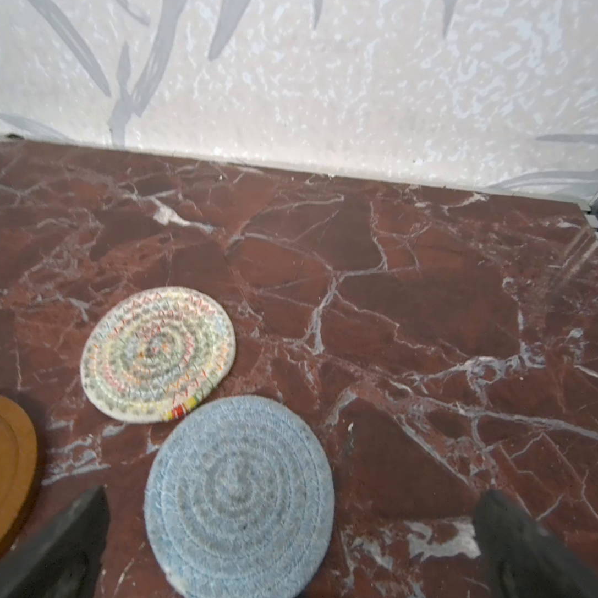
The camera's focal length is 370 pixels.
The forward distance from the fingertips along the approach axis to the grey-blue coaster at pixel (240,504) is 74 mm.
The lateral correction needed for the grey-blue coaster at pixel (240,504) is to the left.
